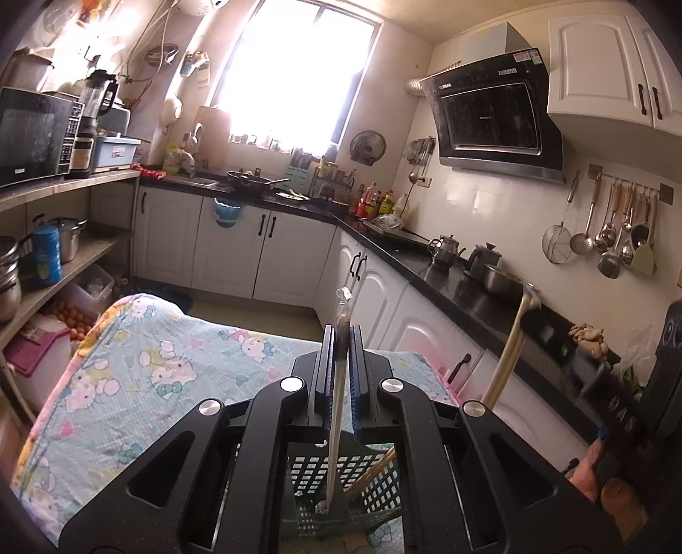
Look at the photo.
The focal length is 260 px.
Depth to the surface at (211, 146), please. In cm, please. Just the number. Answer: 159
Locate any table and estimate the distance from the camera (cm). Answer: (141, 384), 30 centimeters
